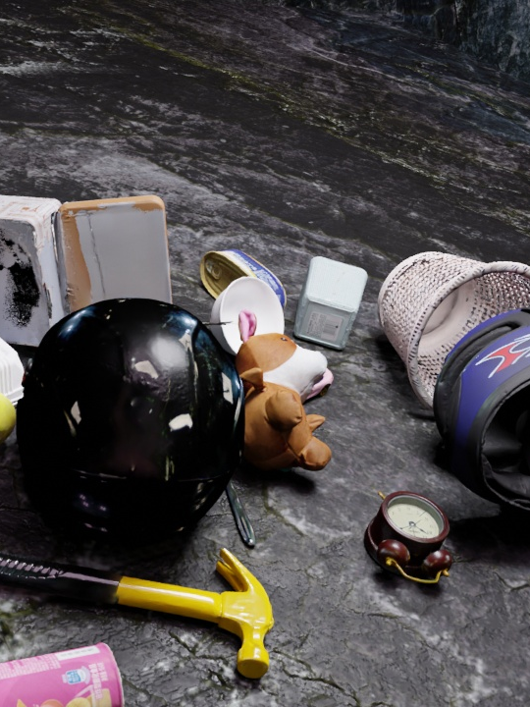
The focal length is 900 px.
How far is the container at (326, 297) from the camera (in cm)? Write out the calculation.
Edges: (340, 261), (317, 344)
Actual size ≈ 12.7 cm
Size in the image = √((340 - 317)² + (344 - 261)²) = 86 px
Distance = focal length × actual size / size in the image = 900 × 12.7 / 86 = 132.9 cm
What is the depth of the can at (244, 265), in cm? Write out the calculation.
Edges: (199, 276), (283, 288)
Actual size ≈ 12.8 cm
Size in the image = √((283 - 199)² + (288 - 276)²) = 85 px
Distance = focal length × actual size / size in the image = 900 × 12.8 / 85 = 135.5 cm
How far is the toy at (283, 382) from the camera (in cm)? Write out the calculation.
Edges: (253, 315), (260, 469)
Actual size ≈ 18.4 cm
Size in the image = √((260 - 253)² + (469 - 315)²) = 154 px
Distance = focal length × actual size / size in the image = 900 × 18.4 / 154 = 107.5 cm
